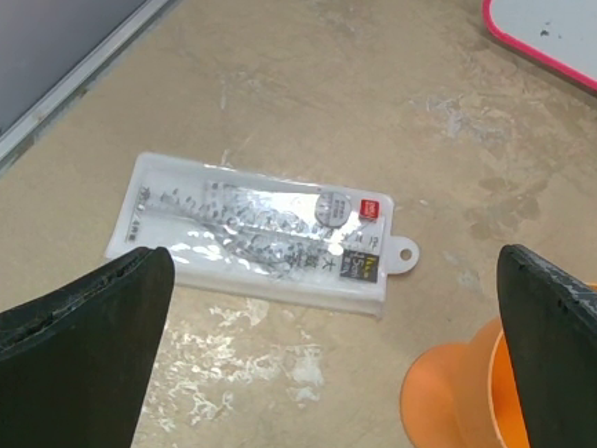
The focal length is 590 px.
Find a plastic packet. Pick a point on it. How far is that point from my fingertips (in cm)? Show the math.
Where the fingertips would meet: pixel (332, 260), depth: about 14.8 cm
Plastic packet: pixel (270, 237), depth: about 38.5 cm
Forward = object depth - fingertip depth = 38.5 - 14.8 = 23.7 cm
Right of the fingertips: about -5.2 cm
Down from the fingertips: about 2.5 cm
Total distance = sqrt(forward^2 + right^2 + down^2) = sqrt(23.7^2 + (-5.2)^2 + 2.5^2) = 24.4 cm
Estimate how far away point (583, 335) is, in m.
0.093
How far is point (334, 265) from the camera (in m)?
0.384
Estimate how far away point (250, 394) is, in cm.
34.9
